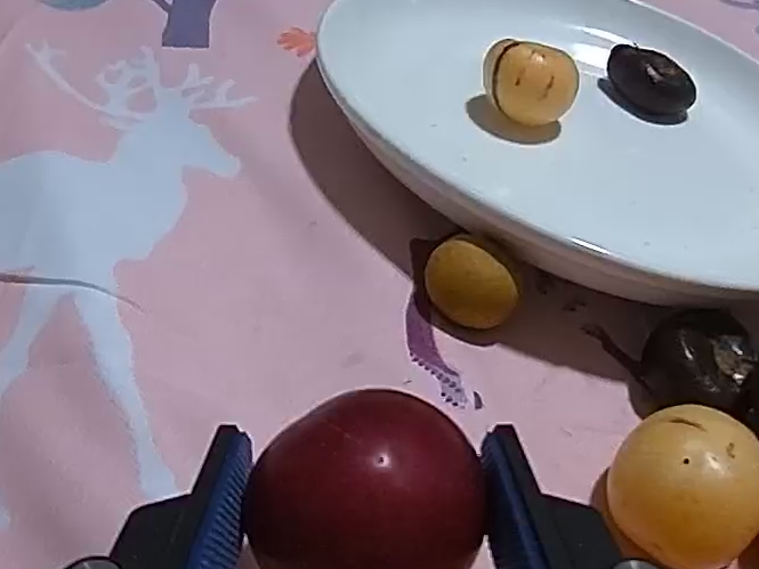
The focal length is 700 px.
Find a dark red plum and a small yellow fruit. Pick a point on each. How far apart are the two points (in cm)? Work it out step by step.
Dark red plum: at (369, 510), depth ~ 9.8 cm
Small yellow fruit: at (471, 279), depth ~ 19.7 cm
Difference across the image ~ 4.4 cm
Depth difference = 19.7 - 9.8 = 9.9 cm
Total distance = sqrt(difference across the image**2 + depth difference**2) = sqrt(4.4**2 + 9.9**2) = 10.8 cm
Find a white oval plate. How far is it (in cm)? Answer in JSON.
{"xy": [704, 228], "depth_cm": 25.4}
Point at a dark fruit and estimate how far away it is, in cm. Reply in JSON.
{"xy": [650, 79], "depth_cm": 30.5}
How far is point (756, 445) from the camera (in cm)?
14.9
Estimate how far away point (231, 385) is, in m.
0.18
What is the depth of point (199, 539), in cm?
8.8
